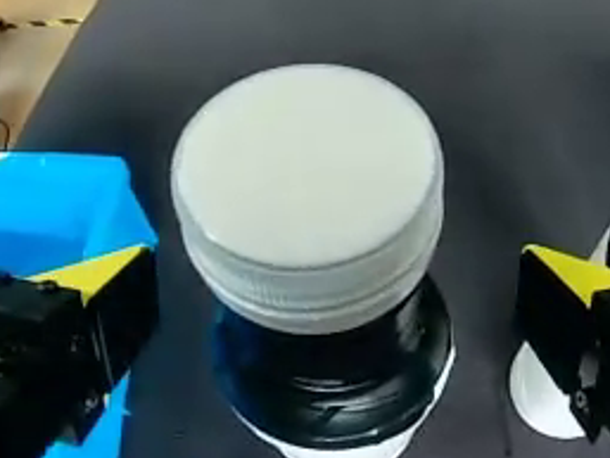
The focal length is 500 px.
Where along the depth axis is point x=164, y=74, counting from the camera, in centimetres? 38.5 centimetres.
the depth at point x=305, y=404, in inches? 4.2 inches.
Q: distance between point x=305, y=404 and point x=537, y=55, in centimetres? 36.4 centimetres.
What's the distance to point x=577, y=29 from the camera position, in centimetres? 37.5 centimetres.
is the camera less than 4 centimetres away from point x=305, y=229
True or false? False.
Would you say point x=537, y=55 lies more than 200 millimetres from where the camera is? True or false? True.
